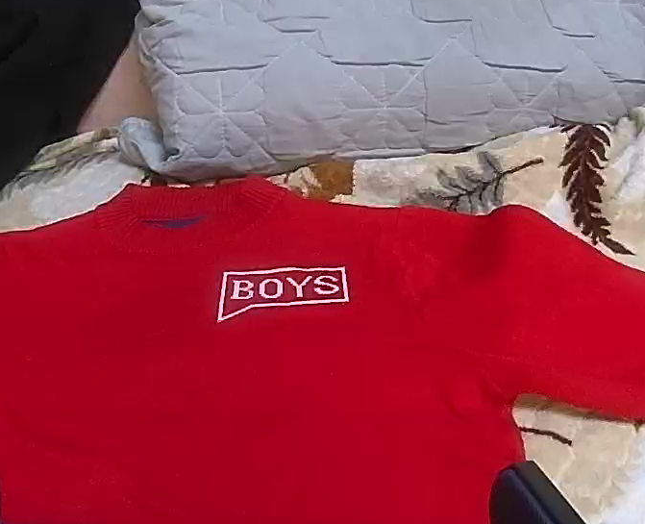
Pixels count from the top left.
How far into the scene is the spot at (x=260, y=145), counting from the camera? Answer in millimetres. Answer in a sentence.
The spot at (x=260, y=145) sits 482 millimetres from the camera.
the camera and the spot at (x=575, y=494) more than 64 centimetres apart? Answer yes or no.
No
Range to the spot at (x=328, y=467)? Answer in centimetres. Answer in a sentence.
The camera sees the spot at (x=328, y=467) at a depth of 28 centimetres.
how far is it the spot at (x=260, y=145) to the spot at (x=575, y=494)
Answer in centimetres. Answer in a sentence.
Going straight from the spot at (x=260, y=145) to the spot at (x=575, y=494) covers 35 centimetres.
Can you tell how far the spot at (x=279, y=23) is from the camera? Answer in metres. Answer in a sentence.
The camera sees the spot at (x=279, y=23) at a depth of 0.48 metres.
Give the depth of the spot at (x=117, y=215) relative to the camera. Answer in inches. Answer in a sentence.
Relative to the camera, the spot at (x=117, y=215) sits at a depth of 18 inches.
